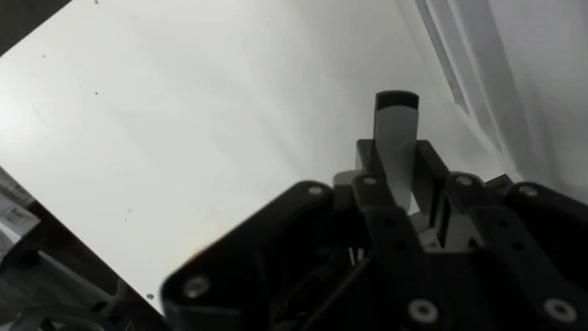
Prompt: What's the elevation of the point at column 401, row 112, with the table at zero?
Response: It's 14.4cm up.

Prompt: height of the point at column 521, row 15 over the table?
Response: Its height is 16.4cm.

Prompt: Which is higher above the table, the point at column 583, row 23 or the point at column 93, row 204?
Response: The point at column 583, row 23 is higher.

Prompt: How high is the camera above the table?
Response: It's 28.7cm up.

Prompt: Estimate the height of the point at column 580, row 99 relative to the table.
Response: Its height is 16.7cm.

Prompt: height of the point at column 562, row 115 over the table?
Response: Its height is 16.3cm.

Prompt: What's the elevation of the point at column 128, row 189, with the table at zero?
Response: Its height is 0.0cm.

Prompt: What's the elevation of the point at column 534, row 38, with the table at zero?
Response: It's 16.4cm up.

